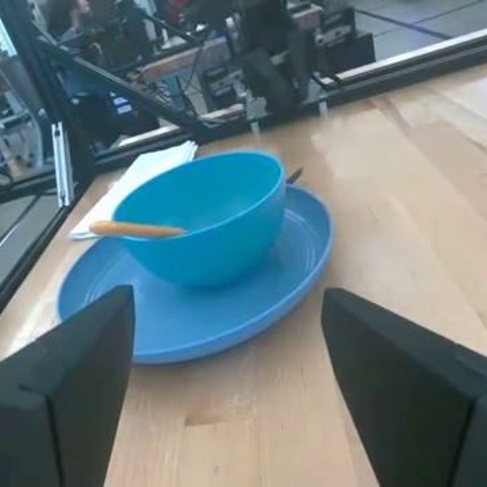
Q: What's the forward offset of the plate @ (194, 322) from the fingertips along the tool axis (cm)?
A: About 20.7 centimetres
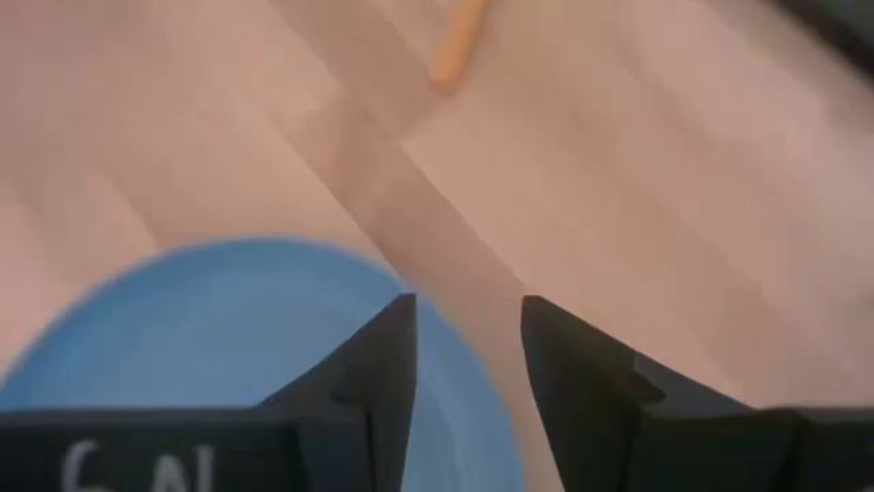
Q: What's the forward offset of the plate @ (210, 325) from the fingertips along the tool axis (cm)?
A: About 10.5 centimetres
